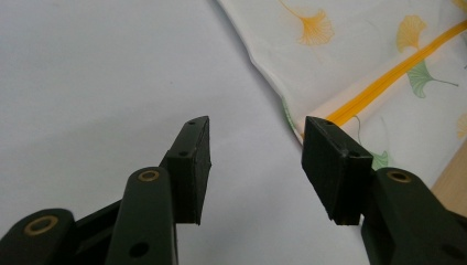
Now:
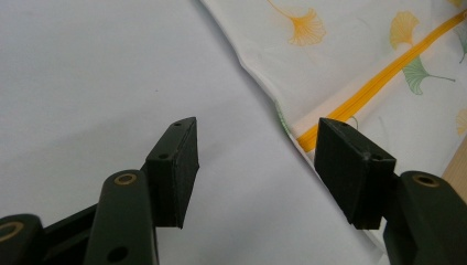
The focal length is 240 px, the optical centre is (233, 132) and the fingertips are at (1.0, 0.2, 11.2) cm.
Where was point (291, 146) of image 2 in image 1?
[296, 141]
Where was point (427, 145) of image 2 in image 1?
[427, 146]
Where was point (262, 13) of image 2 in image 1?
[274, 13]
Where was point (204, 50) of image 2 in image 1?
[216, 46]
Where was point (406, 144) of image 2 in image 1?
[406, 144]
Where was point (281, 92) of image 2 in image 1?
[288, 89]
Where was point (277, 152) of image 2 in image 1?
[282, 147]
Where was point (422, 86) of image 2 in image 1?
[425, 90]
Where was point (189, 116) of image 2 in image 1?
[203, 115]
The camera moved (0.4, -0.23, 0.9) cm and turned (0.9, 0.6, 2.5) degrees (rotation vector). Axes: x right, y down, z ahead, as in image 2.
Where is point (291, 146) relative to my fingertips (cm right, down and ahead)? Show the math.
Match in image 1: (296, 141)
Lens distortion: small
With the camera's turn undone = (296, 141) rotated by (-0.9, -0.6, -2.5) degrees = (294, 142)
Shift in y = 142 - 146 = -4 px, too small to triangulate
Depth by eye: about 16.9 cm
Right of the camera = (x - centre x) * depth / focal length = (291 - 233) * 16.9 / 240 = 4.1 cm
Down from the camera = (y - centre y) * depth / focal length = (146 - 132) * 16.9 / 240 = 1.0 cm
Offset = (right, down, depth) - fingertips = (4.1, 1.0, 16.9) - (1.0, 0.2, 11.2) = (3.1, 0.8, 5.7) cm
Between the fingers? no
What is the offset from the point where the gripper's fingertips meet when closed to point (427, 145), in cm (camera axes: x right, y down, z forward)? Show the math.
Match in image 1: (427, 146)
Lens distortion: small
With the camera's turn undone = (427, 146) rotated by (-0.9, -0.6, -2.5) degrees = (424, 141)
Shift in y = 141 - 145 = -4 px, too small to triangulate
Depth by eye: about 21.6 cm
Right of the camera: about 17.7 cm
Down from the camera: about 1.1 cm
Offset = (right, down, depth) - fingertips = (17.7, 1.1, 21.6) - (1.0, 0.2, 11.2) = (16.7, 0.9, 10.4) cm
Between the fingers? no
